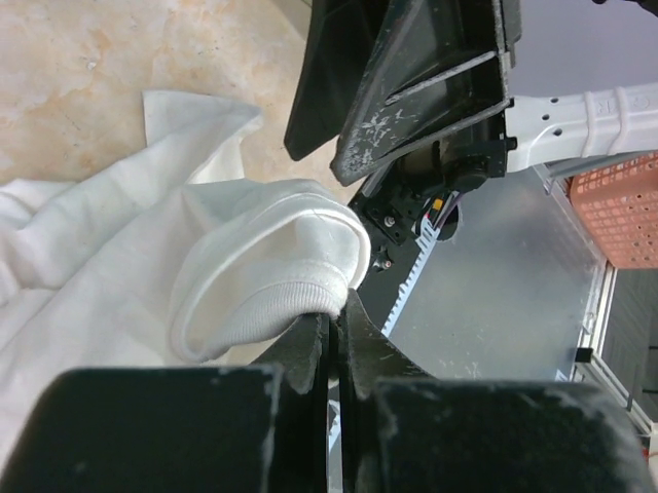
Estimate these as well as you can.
point [37, 69] depth (centimetres) = 31.7
point [547, 81] distance from viewpoint (centimetres) = 66.9
how much farther point [614, 252] is than point [453, 236] (centimetres) = 25.2
farther item, point [13, 364] vs point [489, 90] = point [13, 364]
depth of point [167, 50] (centimetres) = 37.9
3D distance between point [453, 236] and point [547, 81] (centimetres) = 33.7
